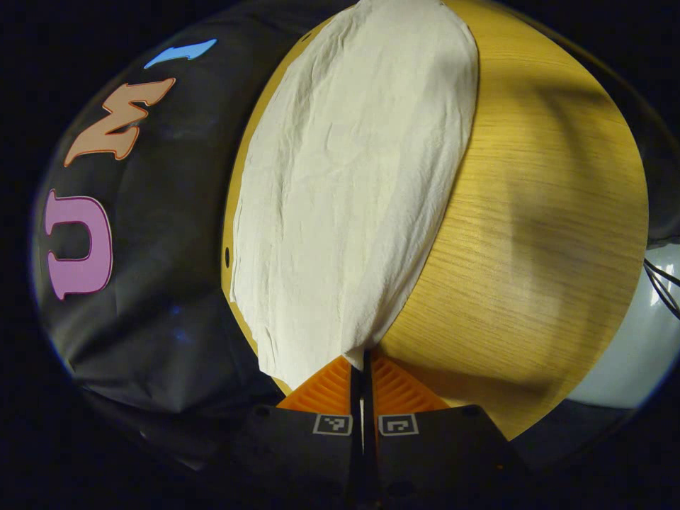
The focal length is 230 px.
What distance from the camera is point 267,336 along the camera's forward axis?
0.872 feet

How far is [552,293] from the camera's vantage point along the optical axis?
0.186ft

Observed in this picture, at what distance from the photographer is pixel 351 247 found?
0.483ft

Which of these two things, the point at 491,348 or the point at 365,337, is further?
the point at 365,337

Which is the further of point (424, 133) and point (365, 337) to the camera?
point (365, 337)

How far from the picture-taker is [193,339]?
49.6cm

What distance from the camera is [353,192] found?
0.145m

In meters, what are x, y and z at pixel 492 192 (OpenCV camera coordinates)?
(0.063, -0.031, 0.077)

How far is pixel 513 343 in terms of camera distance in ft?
0.225

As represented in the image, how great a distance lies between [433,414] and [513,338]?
0.049 m

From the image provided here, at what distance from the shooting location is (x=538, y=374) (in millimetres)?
55

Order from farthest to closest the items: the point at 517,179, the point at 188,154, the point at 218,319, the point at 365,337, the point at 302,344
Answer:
the point at 218,319 > the point at 188,154 > the point at 302,344 > the point at 365,337 > the point at 517,179

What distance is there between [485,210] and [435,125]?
0.055 m

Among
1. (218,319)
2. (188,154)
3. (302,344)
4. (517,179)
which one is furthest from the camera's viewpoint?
(218,319)

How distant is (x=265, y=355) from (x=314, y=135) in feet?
1.032

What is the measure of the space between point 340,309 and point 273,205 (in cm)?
15.4

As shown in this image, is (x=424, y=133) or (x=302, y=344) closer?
(x=424, y=133)

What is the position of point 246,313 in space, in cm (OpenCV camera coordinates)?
(-15.7, 10.7, 34.1)

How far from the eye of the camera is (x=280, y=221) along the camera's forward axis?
0.740 ft

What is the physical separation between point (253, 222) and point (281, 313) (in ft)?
0.479

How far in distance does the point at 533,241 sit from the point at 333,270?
127 millimetres

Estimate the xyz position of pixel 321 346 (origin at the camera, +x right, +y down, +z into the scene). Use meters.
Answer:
(-0.017, 0.088, 0.178)

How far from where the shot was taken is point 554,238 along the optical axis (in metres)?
0.056
